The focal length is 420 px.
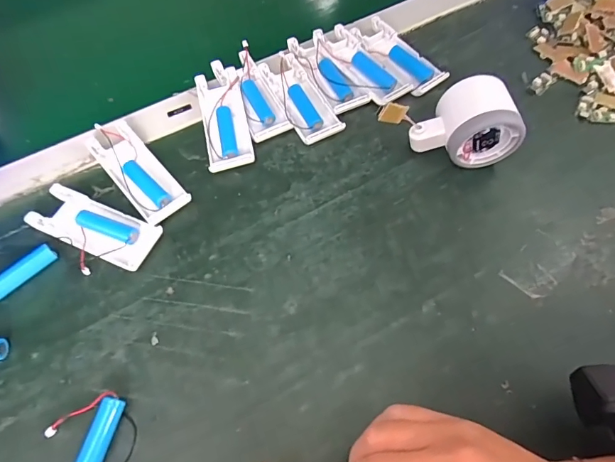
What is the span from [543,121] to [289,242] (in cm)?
26.2

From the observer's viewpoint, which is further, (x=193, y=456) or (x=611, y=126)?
(x=611, y=126)

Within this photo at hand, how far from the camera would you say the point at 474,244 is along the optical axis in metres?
0.329

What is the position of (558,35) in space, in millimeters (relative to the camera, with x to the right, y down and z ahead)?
(262, -203, 435)

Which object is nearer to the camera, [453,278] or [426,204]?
[453,278]

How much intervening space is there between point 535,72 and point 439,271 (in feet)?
0.800

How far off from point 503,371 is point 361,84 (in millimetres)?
278

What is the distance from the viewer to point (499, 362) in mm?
283

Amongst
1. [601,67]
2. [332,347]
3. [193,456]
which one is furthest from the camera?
[601,67]

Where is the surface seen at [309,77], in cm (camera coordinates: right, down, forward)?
(0.2, -14.9, 40.5)

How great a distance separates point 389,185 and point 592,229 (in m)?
0.161

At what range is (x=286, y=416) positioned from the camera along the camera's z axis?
0.891ft

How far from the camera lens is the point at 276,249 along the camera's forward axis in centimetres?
32.9

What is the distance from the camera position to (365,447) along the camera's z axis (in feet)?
0.707

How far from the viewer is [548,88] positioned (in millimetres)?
402

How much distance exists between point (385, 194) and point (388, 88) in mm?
114

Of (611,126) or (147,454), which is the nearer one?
(147,454)

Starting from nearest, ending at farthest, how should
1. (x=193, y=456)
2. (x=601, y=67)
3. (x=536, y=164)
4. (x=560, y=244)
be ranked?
(x=193, y=456) → (x=560, y=244) → (x=536, y=164) → (x=601, y=67)

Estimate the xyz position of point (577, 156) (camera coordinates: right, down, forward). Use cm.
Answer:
(23.6, -6.5, 36.5)

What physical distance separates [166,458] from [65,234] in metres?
0.189

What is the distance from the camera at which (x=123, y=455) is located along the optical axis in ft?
0.855

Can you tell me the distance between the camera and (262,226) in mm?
339

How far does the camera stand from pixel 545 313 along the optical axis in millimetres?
298
